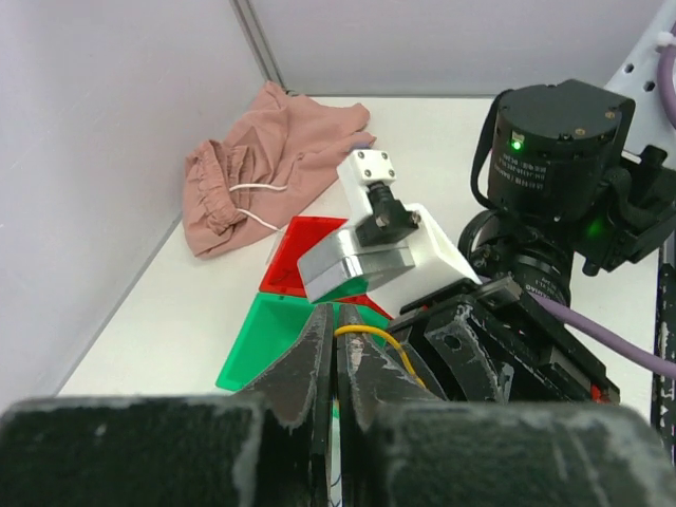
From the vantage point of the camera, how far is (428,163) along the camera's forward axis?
0.709 m

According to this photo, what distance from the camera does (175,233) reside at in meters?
0.777

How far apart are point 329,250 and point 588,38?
727 millimetres

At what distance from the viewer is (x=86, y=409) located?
3.3cm

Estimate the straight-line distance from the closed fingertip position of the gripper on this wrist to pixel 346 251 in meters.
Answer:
0.046

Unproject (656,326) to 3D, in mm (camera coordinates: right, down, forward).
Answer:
(336, 77, 475)

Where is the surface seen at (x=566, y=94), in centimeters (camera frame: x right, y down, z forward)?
(11.5, -8.0, 22.7)

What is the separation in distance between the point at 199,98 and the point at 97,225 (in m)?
0.302

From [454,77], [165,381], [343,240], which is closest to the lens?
[343,240]

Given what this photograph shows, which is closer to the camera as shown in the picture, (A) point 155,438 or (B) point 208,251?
(A) point 155,438

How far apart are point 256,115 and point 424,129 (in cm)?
28.9

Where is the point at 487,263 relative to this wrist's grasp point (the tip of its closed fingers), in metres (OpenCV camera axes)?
(0.082, -0.014, 0.100)

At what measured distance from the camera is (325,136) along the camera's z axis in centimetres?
78.5

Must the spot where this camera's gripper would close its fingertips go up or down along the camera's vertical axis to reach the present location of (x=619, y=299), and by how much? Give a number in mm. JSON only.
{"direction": "down", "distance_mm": 32}

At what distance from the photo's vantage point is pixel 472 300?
0.654 ft

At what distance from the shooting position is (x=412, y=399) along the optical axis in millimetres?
74

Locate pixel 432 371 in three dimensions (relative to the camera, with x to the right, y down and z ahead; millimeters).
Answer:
(44, 55, 213)

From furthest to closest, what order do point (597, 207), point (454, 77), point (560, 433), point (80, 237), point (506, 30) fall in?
point (454, 77) → point (506, 30) → point (80, 237) → point (597, 207) → point (560, 433)

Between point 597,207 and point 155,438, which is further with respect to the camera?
point 597,207

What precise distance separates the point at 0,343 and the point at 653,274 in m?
0.804

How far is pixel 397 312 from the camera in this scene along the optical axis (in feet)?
0.790

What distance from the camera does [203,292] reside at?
0.680m

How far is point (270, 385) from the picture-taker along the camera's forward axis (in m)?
0.083

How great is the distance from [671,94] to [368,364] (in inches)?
10.33

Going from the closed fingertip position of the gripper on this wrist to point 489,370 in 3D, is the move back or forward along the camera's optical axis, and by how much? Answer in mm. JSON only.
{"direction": "forward", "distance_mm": 43}

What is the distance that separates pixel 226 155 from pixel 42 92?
259 mm

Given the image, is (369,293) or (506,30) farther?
(506,30)
